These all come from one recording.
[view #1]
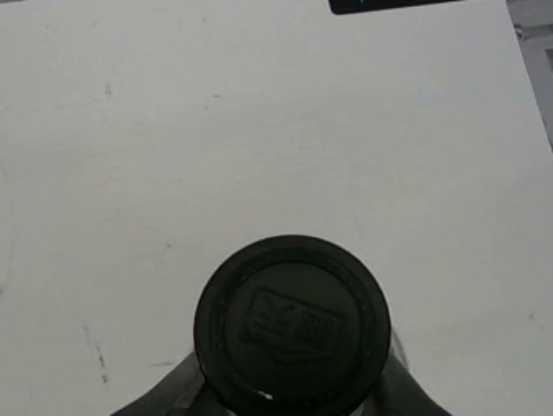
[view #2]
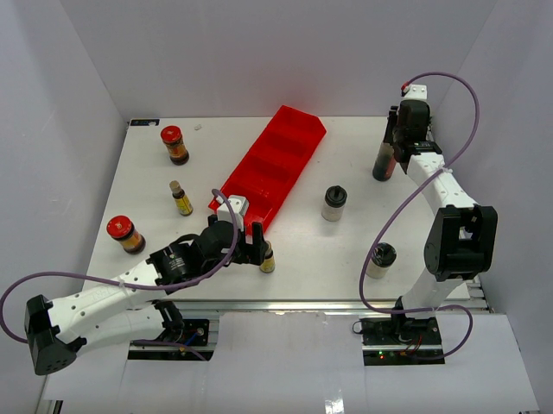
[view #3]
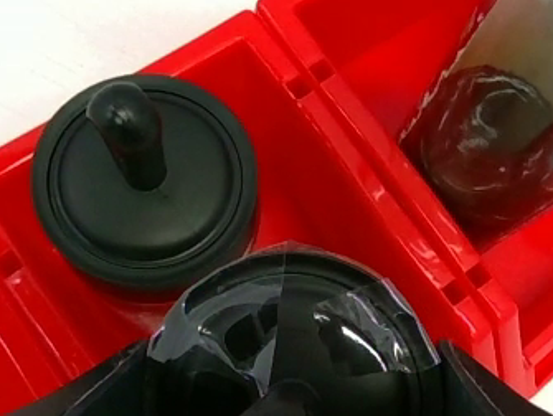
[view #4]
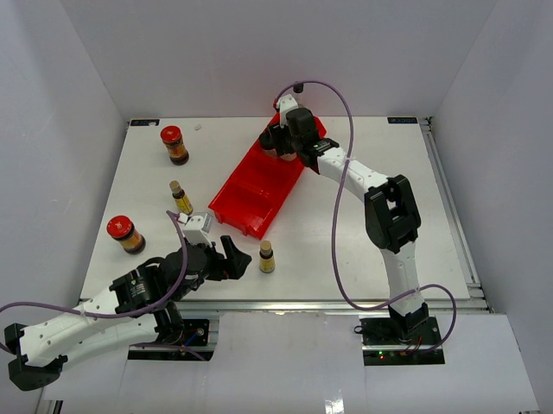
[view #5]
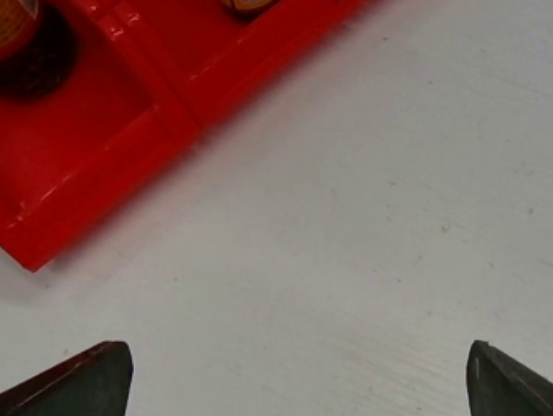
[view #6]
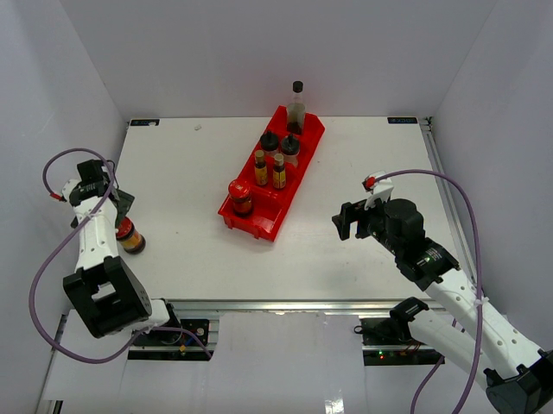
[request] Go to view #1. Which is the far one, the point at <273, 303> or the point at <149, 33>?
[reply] The point at <149, 33>
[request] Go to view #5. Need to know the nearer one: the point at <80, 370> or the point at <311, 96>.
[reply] The point at <80, 370>
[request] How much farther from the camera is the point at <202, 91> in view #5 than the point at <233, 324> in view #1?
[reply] 25.1 centimetres
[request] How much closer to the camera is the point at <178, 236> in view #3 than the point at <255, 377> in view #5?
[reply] 15.8 centimetres
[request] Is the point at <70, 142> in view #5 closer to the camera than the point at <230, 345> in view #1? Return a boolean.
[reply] False
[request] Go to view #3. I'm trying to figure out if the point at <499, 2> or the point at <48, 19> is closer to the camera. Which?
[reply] The point at <499, 2>
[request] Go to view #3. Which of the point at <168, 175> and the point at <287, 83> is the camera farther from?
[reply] The point at <287, 83>
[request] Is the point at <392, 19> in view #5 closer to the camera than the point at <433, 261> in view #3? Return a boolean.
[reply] False
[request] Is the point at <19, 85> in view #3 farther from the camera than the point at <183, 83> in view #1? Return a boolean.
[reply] False
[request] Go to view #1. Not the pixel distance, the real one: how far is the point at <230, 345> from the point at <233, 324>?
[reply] About 0.4 centimetres
